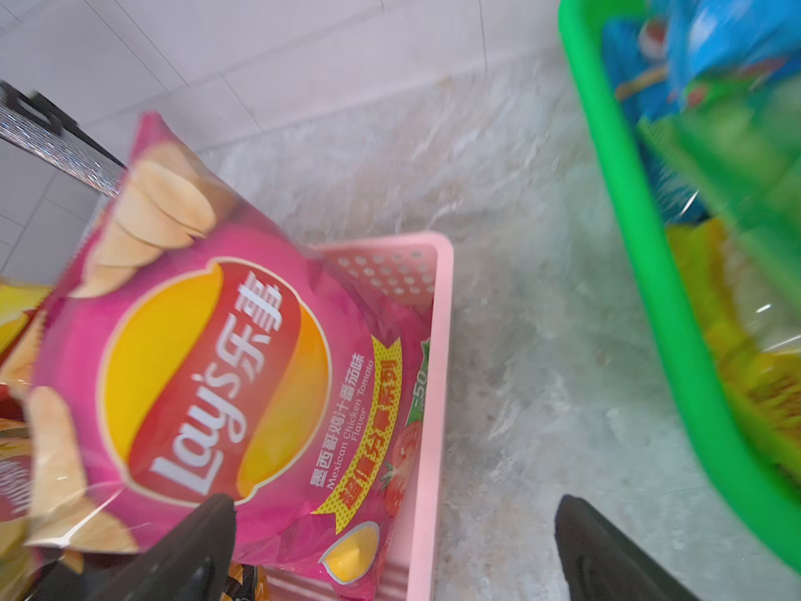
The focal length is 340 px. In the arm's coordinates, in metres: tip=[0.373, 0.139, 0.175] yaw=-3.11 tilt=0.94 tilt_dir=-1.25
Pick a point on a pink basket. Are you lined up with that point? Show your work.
Pink basket: pixel (404, 266)
Going straight down, the gripper lands at: (486, 491)
Error right in the image ≈ -0.031 m
Error up in the image ≈ 0.133 m
Image right, in the arm's axes = (cos(yaw), sin(yaw)) = (cos(-3.11), sin(-3.11)) = (-1.000, -0.032)
Image up, in the arm's axes = (-sin(yaw), cos(yaw)) = (0.032, -1.000)
Move = error right × image right + error up × image up = -0.031 × (-1.000, -0.032) + 0.133 × (0.032, -1.000) = (0.035, -0.132) m
New position = tip + move = (0.373, 0.139) + (0.035, -0.132) = (0.408, 0.007) m
Distance to move = √(0.035² + (-0.132)²) = 0.137 m
Lined up (within 0.02 m)? 0.137 ≥ 0.02, so no
